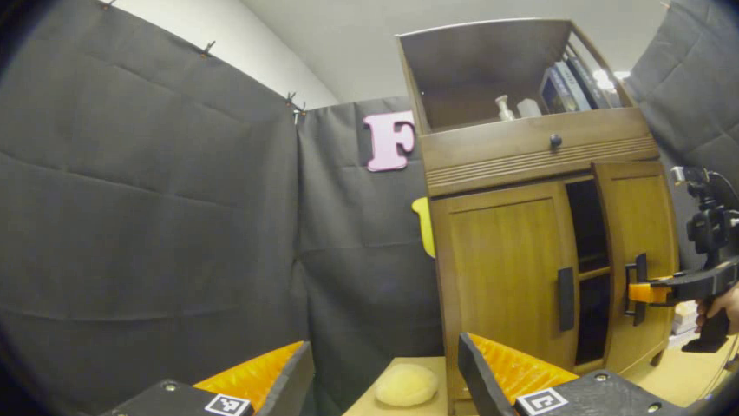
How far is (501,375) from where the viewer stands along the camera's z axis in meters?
0.084

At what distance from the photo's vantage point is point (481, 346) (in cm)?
11.4

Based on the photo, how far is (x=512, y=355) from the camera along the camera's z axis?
0.098 metres

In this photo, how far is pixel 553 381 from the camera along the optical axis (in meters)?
0.069

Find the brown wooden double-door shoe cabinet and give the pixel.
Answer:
(538,234)

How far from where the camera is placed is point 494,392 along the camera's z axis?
73 millimetres

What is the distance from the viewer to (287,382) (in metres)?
0.092

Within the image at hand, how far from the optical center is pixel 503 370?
0.289ft

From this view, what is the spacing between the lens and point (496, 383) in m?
0.080
